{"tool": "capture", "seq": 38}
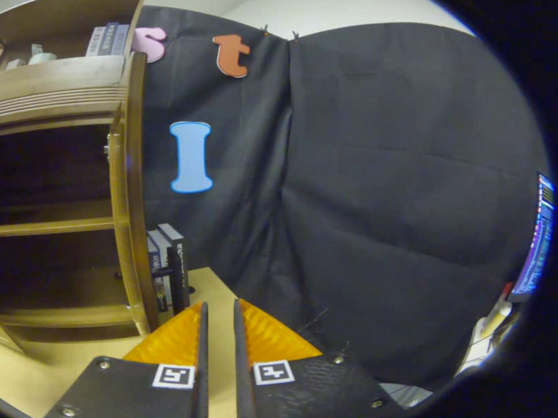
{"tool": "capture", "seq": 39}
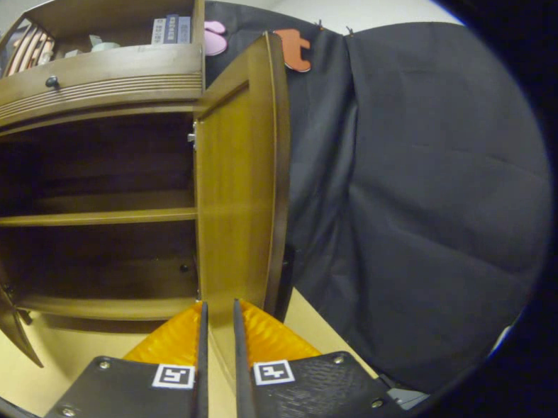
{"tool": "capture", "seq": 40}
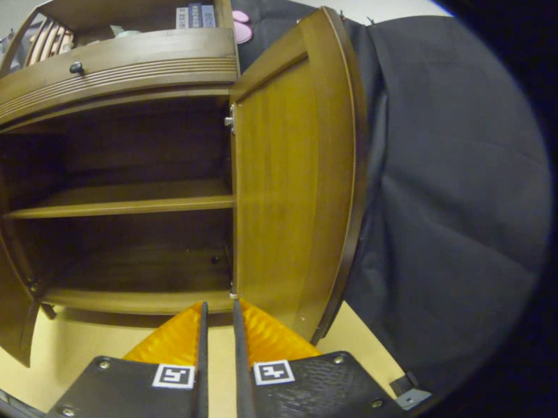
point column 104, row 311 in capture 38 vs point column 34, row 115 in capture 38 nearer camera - point column 34, row 115 in capture 38
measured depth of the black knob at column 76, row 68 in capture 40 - 16 centimetres
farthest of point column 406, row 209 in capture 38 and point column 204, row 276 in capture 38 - point column 204, row 276 in capture 38
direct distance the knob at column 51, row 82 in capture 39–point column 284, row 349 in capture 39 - 42 centimetres
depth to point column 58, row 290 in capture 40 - 27 centimetres
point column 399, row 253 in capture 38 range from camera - 57 centimetres
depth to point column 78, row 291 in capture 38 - 34 centimetres
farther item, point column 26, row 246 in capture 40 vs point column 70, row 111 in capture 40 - point column 26, row 246 in capture 40
